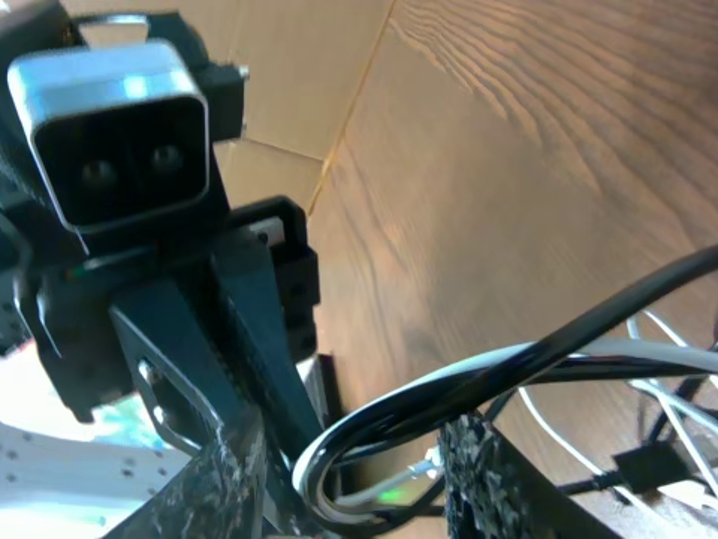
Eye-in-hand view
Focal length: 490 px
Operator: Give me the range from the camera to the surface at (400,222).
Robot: 56.5 centimeters.
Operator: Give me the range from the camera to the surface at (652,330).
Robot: 25.3 centimeters.
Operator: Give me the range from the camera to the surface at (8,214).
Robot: 19.9 centimeters.
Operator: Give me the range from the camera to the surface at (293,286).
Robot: 20.0 centimeters.
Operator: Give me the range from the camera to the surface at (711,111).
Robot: 24.8 centimeters.
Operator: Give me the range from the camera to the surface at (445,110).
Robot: 51.8 centimeters.
